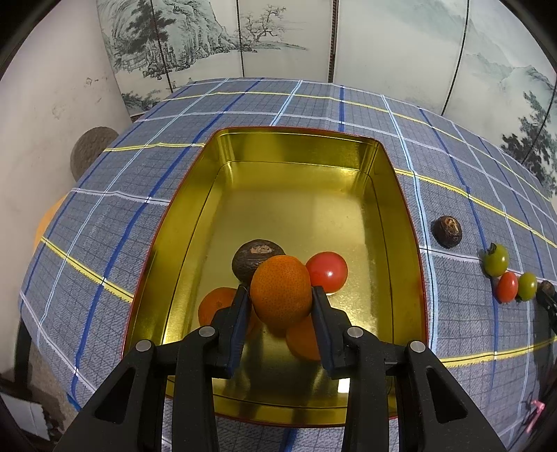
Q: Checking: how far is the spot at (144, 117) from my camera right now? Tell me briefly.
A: Approximately 370 mm.
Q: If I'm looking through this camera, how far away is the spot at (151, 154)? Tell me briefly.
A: Estimated at 274 mm.
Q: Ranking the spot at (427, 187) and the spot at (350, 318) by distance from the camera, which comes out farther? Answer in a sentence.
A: The spot at (427, 187) is further.
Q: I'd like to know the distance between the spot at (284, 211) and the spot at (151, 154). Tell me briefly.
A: About 240 mm.
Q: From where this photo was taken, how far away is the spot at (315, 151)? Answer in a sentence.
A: It's roughly 219 mm from the lens.
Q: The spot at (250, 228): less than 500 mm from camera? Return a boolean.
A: true
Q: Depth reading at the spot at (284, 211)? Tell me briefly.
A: 202 mm or so.
